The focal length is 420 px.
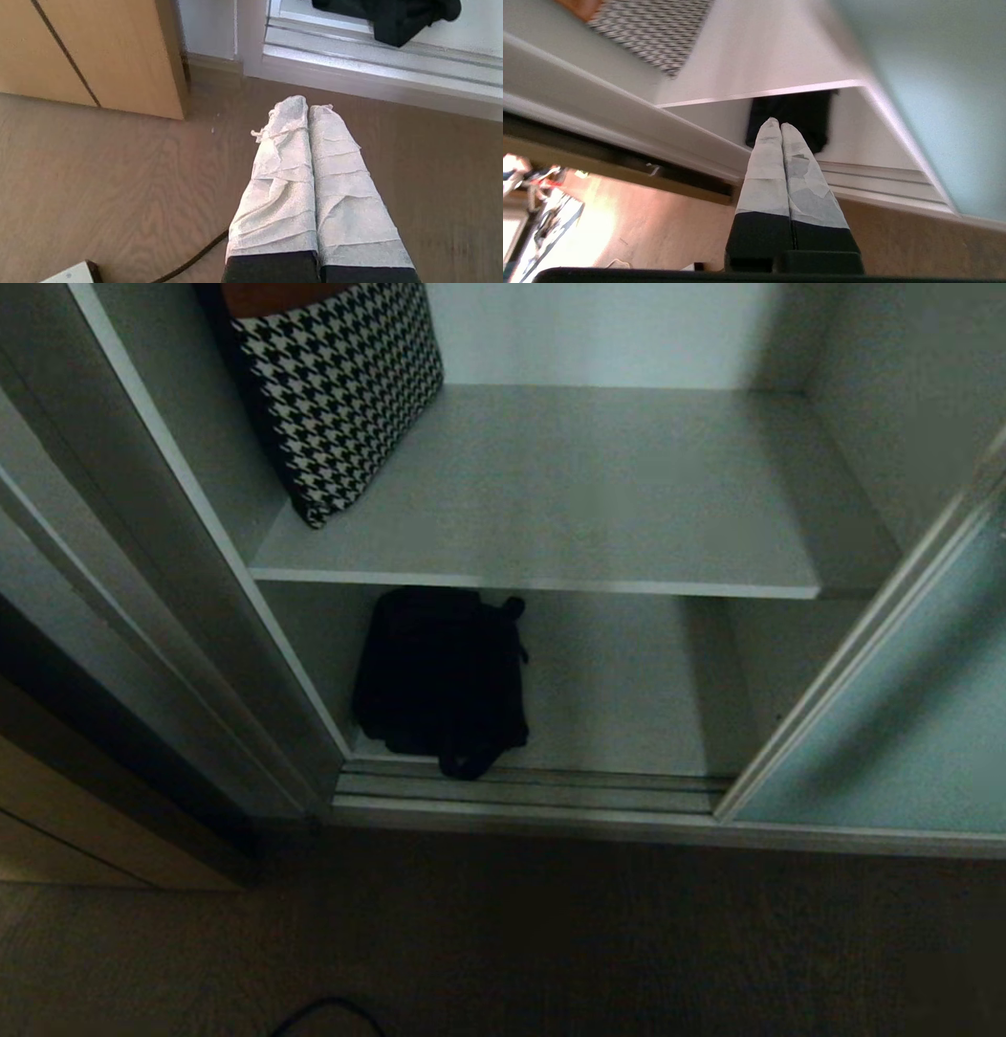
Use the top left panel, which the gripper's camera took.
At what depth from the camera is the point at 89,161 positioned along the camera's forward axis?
2.475ft

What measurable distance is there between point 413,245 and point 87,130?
620mm

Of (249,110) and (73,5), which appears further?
(249,110)

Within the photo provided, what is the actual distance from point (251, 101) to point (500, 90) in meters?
0.478

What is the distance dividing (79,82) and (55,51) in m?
0.085

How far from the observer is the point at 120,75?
0.651m

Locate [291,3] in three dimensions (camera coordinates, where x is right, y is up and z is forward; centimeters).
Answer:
(8.0, 27.0, 80.4)

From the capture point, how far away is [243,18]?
0.675 m

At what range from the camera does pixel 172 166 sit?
756 millimetres

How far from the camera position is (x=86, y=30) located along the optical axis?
554 millimetres

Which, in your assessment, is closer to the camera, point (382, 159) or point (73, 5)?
point (73, 5)

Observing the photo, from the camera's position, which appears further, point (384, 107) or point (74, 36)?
point (384, 107)

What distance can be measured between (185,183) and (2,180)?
31.7 cm

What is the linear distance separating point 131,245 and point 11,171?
0.258 metres

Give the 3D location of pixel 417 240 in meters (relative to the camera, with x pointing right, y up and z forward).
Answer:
(0.289, -0.172, 0.715)

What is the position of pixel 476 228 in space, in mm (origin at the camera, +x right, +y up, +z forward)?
(400, -155, 728)

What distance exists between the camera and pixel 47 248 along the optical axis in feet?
2.282

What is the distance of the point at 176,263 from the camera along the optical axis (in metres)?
0.693

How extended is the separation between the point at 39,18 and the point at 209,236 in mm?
416

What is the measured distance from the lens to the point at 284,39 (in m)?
0.788

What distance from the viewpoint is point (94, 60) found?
24.51 inches
